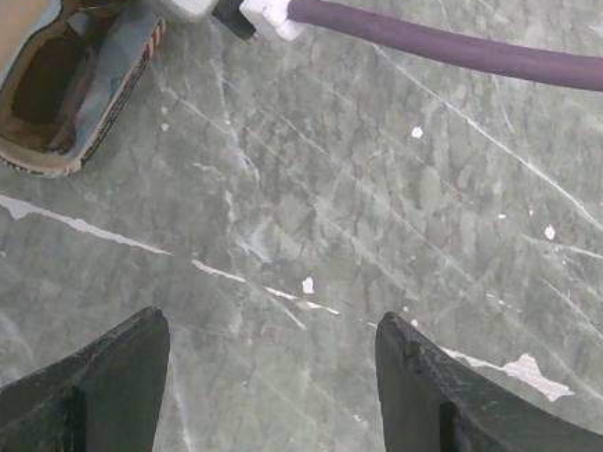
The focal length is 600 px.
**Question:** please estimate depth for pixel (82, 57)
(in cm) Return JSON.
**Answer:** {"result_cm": 32.5}

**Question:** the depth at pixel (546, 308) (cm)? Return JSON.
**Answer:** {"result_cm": 32.8}

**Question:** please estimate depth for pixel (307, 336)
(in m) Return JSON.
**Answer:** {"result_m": 0.313}

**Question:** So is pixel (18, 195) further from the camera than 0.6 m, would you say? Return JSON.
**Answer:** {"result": false}

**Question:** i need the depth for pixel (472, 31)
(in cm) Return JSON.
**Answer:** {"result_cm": 37.8}

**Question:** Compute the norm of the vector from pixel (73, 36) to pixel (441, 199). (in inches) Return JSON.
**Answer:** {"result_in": 8.8}

